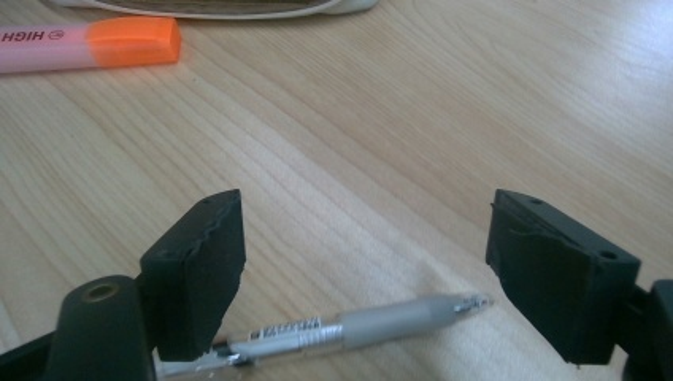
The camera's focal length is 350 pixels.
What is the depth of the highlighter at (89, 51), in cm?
17.1
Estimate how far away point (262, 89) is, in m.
0.173
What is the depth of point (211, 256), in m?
0.074
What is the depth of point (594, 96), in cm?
17.3
